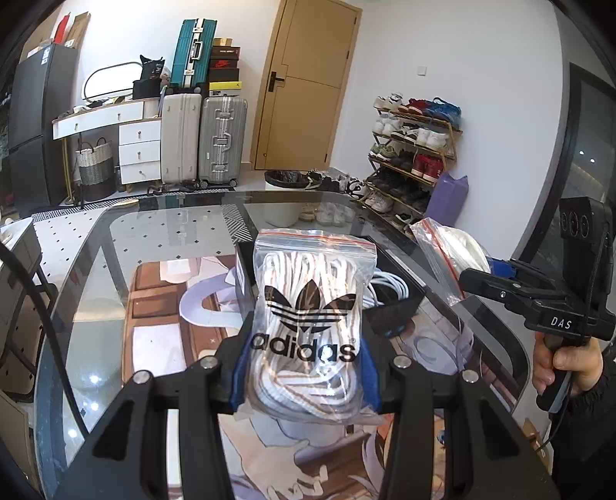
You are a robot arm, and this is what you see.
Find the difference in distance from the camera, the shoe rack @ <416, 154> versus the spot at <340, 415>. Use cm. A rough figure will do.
132

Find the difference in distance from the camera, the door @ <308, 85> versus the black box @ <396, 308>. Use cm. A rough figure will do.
174

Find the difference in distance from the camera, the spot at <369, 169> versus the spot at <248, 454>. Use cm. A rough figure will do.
199

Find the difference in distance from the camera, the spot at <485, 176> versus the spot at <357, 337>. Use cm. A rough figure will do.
105

